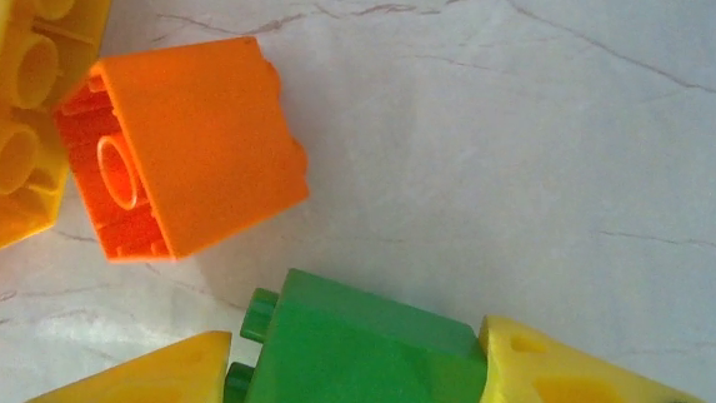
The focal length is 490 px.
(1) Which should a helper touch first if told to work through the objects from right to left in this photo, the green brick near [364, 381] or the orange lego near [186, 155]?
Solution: the green brick
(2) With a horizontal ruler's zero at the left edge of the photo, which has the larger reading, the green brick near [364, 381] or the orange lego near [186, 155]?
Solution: the green brick
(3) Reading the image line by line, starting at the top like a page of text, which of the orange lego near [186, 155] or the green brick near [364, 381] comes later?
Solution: the green brick
